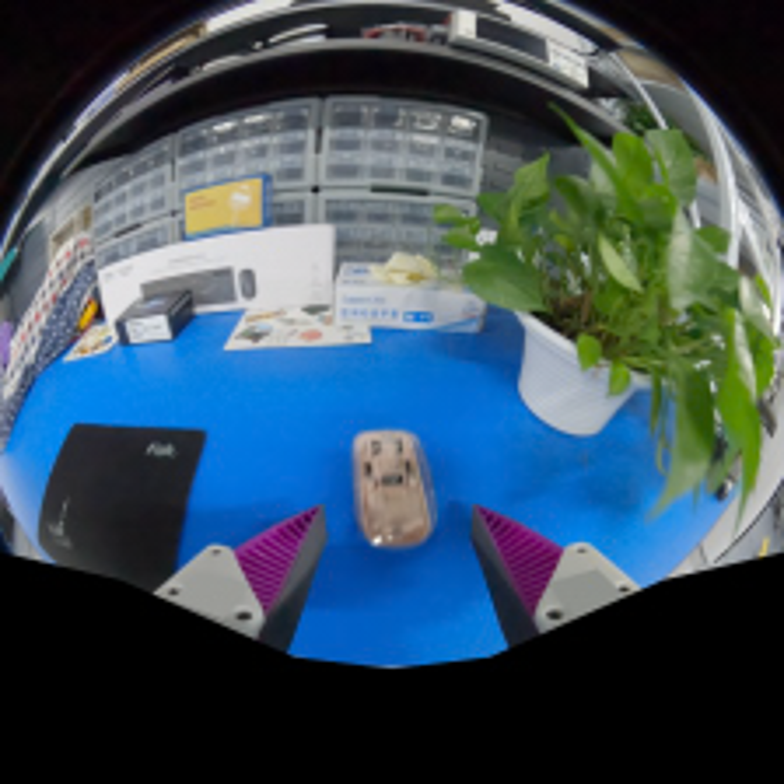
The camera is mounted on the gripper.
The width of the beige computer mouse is six centimetres.
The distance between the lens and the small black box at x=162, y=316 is thirty-seven centimetres.
